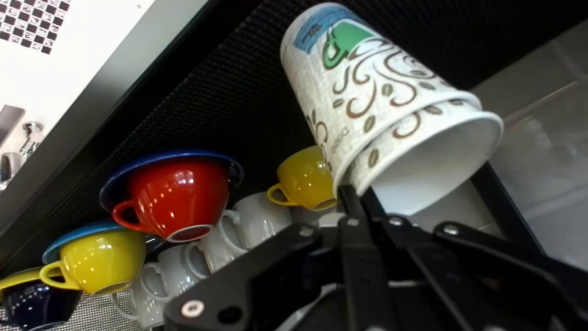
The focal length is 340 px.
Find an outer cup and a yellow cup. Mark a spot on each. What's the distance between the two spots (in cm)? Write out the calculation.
Outer cup: at (358, 78), depth ≈ 17.0 cm
Yellow cup: at (305, 179), depth ≈ 40.5 cm
Offset across the image ≈ 6.3 cm
Depth offset = 40.5 − 17.0 = 23.5 cm
Total distance = √(offset across the image² + depth offset²) = √(6.3² + 23.5²) = 24.3 cm
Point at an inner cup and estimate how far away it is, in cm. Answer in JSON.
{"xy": [437, 160], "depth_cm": 19.8}
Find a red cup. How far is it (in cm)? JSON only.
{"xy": [179, 198], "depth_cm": 30.1}
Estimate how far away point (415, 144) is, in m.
0.140
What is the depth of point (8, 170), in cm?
112.7
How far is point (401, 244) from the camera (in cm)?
11.0
